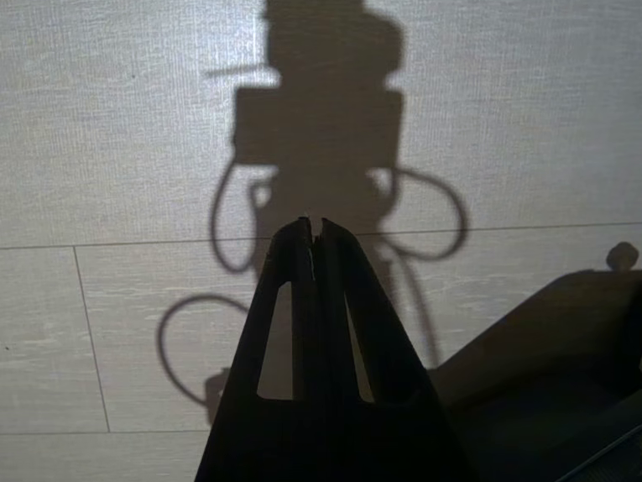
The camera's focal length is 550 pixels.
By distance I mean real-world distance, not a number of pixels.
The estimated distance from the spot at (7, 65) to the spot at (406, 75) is 30.1 cm.
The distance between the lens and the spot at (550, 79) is 43.1 cm.
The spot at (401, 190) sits 45.0 cm from the camera.
